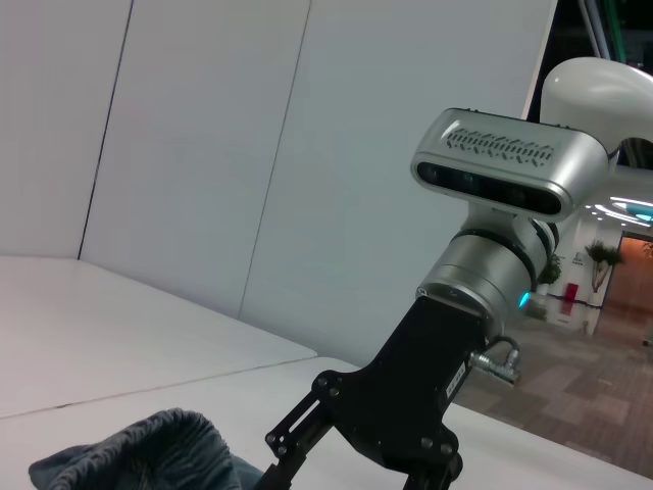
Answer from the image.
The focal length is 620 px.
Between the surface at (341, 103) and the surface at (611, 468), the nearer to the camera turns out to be the surface at (611, 468).
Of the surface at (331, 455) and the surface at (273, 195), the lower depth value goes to the surface at (331, 455).
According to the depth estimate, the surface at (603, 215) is five hundred ninety-three centimetres from the camera.
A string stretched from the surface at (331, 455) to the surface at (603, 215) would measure six hundred centimetres.
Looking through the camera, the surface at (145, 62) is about one hundred nineteen centimetres away.
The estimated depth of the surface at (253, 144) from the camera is one hundred seven centimetres.
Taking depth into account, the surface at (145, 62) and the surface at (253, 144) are thirty centimetres apart.
